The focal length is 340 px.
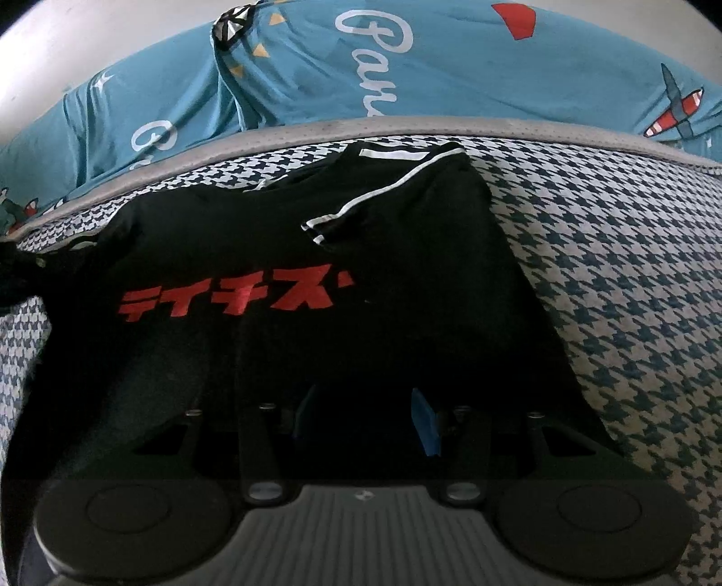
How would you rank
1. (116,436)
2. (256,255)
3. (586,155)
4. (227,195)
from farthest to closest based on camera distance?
(586,155), (227,195), (256,255), (116,436)

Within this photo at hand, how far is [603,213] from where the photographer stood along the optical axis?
9.14 inches

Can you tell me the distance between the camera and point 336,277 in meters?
0.210

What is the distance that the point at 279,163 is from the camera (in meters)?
0.305

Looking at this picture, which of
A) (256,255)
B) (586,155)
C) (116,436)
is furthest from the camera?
(586,155)

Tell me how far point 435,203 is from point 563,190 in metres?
0.134

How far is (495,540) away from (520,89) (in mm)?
430

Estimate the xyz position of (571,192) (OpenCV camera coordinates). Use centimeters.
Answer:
(18.7, -10.8, 24.8)

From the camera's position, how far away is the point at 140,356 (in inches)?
7.45

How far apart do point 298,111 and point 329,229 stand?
0.204 metres

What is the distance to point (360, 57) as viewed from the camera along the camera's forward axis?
289mm

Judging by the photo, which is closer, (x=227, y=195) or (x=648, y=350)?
(x=648, y=350)

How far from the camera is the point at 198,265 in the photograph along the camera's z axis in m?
0.226

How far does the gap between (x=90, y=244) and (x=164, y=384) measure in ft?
0.654

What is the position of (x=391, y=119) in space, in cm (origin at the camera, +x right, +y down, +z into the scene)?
(3.1, -21.1, 32.5)

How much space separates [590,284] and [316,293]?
0.187m

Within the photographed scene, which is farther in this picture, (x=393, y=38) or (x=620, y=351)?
(x=393, y=38)

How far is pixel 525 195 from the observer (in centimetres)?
24.6

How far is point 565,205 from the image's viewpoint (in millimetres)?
238

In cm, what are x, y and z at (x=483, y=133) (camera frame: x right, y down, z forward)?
(13.1, -19.5, 31.4)

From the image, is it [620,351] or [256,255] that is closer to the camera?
[620,351]

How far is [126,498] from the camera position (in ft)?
0.149

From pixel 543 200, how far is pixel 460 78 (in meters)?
0.184
